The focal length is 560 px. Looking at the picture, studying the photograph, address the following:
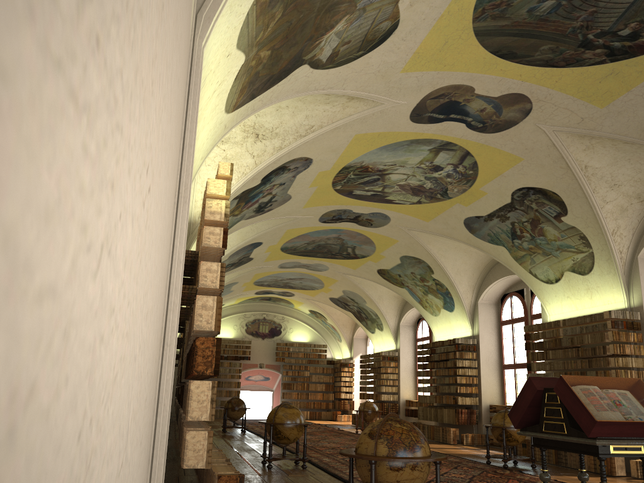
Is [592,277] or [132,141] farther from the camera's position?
[592,277]

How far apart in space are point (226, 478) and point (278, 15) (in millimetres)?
5488

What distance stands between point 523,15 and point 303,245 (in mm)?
14826

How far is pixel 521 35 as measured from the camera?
9.22 meters

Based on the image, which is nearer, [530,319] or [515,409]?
[515,409]

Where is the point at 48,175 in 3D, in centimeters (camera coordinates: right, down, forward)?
(-20, -6, 41)

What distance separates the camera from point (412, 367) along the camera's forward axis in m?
28.6

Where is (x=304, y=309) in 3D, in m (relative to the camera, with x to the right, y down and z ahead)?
(-1.19, 3.75, 37.07)

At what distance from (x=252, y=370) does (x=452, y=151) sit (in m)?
26.2

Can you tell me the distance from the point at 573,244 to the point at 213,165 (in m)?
9.85

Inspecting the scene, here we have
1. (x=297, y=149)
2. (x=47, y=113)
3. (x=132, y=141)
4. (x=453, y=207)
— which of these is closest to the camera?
(x=47, y=113)

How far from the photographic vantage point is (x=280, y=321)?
123 ft

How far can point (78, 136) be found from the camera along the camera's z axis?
1.66ft

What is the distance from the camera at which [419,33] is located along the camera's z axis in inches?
343

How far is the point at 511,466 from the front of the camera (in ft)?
46.6

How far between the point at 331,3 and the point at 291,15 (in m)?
0.74

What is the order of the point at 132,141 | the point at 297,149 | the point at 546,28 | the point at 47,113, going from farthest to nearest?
the point at 297,149 → the point at 546,28 → the point at 132,141 → the point at 47,113

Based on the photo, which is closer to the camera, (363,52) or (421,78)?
(363,52)

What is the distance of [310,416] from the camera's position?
35280mm

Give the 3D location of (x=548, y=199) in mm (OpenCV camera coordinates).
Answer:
(5807, -1377, 14322)

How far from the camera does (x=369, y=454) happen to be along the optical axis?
6.35 meters

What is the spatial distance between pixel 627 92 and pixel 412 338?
792 inches

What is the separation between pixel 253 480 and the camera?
10.7m
